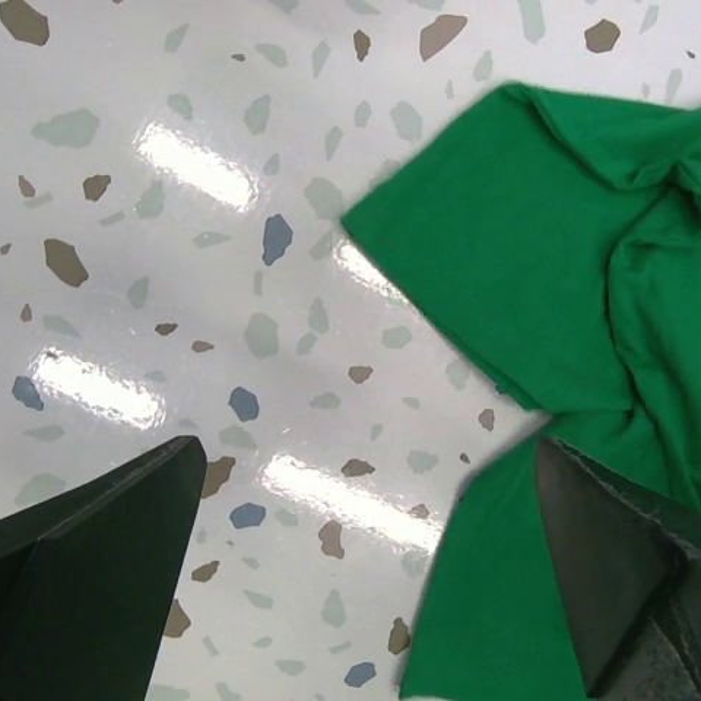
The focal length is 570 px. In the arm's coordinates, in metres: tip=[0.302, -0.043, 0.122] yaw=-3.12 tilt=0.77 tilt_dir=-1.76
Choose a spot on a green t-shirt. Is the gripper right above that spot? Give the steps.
Green t-shirt: at (630, 259)
Going straight down, the gripper lands at: (327, 386)
Error right in the picture ~ 0.147 m
Error up in the picture ~ 0.060 m
Picture right, in the arm's axes = (cos(yaw), sin(yaw)) = (cos(-3.12), sin(-3.12)) = (-1.000, -0.022)
Picture up, in the arm's axes = (-sin(yaw), cos(yaw)) = (0.022, -1.000)
Move = error right * picture right + error up * picture up = 0.147 * (-1.000, -0.022) + 0.060 * (0.022, -1.000) = (-0.146, -0.063) m
Goal = tip + move = (0.302, -0.043) + (-0.146, -0.063) = (0.156, -0.106) m
Distance to move = sqrt((-0.146)**2 + (-0.063)**2) = 0.159 m
Lined up (within 0.02 m)? 0.159 >= 0.02, so no
